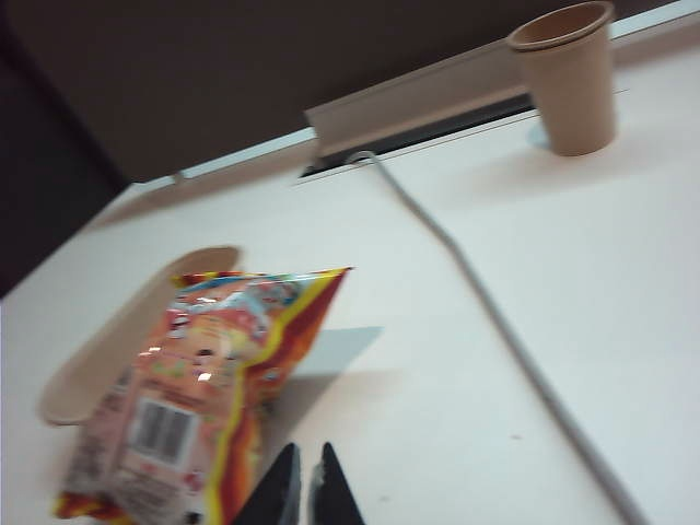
Does the robot need to move its hand up or down, as its camera sees things, to point at the tall beige paper cup?
up
Given the gripper's current pointing direction, how far ahead of the fingertips is the tall beige paper cup in cm?
33
How far must I translate sideways so my jaws align with the tall beige paper cup in cm? Positive means right.
+15
